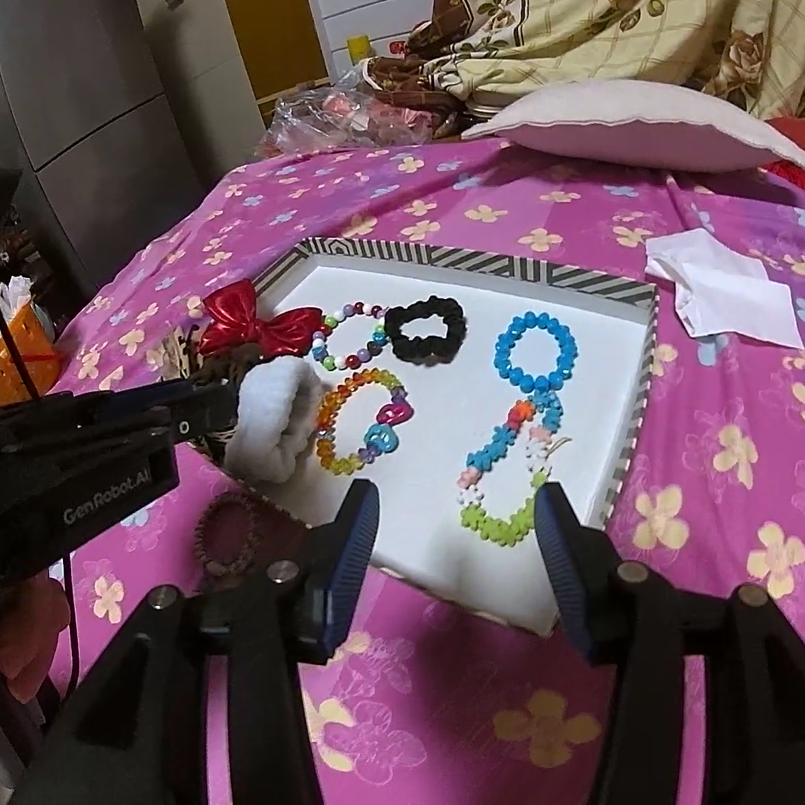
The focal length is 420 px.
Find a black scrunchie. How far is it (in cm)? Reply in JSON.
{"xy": [408, 349], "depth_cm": 28.9}
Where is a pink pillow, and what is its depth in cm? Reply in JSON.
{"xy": [609, 120], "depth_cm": 36.5}
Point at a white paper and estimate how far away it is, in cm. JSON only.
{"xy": [723, 290], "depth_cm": 26.5}
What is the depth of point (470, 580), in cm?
18.8
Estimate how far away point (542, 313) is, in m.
0.291
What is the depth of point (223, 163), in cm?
140.2
